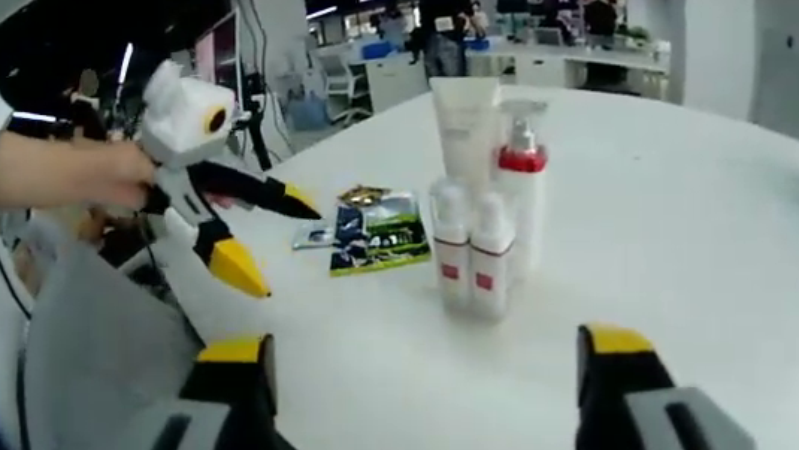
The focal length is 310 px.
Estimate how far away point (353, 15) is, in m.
4.690
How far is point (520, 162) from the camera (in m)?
0.232
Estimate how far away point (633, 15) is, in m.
3.846
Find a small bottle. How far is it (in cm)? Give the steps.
Position in the image: (493, 233)
Edge pixels: (471, 255), (510, 255)
Span in pixels = 510 - 471 = 39 px
Actual span ≈ 2.8 cm
Depth = focal length × actual span / span in pixels = 310 × 2.8 / 39 = 22.3 cm
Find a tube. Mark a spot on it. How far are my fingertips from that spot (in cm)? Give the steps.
Where the fingertips would meet: pixel (452, 321), depth ≈ 12.8 cm
Tube: pixel (466, 114), depth ≈ 24.5 cm
Ahead = object depth - fingertip depth = 24.5 - 12.8 = 11.7 cm
Right of the fingertips ≈ 2.1 cm
Down from the fingertips ≈ -11.9 cm
Straight-line distance = √(ahead² + right² + down²) = √(11.7² + 2.1² + (-11.9)²) = 16.8 cm
